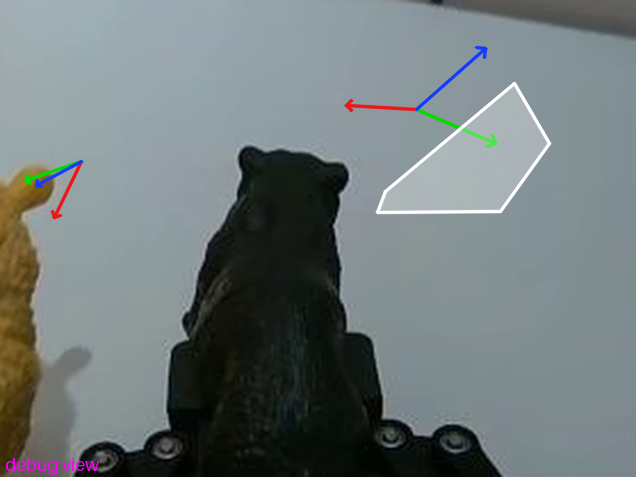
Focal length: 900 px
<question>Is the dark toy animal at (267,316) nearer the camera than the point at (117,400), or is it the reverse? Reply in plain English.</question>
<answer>Going with the dark toy animal at (267,316).</answer>
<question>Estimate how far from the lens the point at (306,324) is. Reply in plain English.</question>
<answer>15.1 cm from the camera.</answer>
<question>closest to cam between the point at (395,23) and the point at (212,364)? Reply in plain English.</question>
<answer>The closer one is the point at (212,364).</answer>
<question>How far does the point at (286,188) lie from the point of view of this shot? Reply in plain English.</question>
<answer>17.3 cm or so.</answer>
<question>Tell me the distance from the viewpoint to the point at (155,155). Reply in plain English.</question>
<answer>25.9 cm or so.</answer>
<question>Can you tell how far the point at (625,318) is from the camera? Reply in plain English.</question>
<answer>About 25.4 cm from the camera.</answer>
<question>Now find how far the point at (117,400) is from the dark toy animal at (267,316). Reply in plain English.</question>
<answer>approx 7.2 cm</answer>
